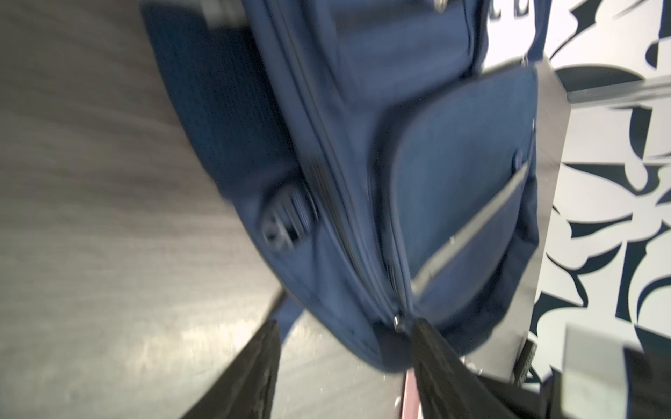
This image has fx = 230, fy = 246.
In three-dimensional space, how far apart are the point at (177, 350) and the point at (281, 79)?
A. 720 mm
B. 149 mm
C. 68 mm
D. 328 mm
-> B.
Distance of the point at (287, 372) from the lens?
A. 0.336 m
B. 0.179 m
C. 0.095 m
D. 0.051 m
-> B.
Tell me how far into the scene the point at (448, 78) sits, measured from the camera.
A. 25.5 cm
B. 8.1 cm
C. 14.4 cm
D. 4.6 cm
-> C.
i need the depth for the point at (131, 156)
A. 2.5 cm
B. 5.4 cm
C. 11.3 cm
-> C.
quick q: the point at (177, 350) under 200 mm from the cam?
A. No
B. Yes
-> B.
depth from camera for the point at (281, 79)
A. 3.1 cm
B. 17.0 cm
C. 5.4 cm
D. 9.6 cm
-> D.
